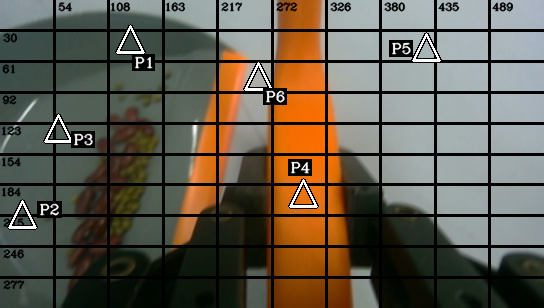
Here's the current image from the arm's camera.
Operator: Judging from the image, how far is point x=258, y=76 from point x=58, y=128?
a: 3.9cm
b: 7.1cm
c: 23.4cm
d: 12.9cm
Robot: d: 12.9cm
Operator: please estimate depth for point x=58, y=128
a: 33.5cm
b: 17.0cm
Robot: b: 17.0cm
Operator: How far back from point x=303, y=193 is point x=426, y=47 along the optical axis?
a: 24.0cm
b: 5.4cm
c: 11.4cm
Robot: c: 11.4cm
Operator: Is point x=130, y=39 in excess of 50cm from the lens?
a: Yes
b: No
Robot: b: No
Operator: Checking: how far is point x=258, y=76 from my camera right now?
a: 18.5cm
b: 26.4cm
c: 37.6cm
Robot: a: 18.5cm
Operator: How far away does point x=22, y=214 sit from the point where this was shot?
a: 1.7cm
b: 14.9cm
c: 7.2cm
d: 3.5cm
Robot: b: 14.9cm
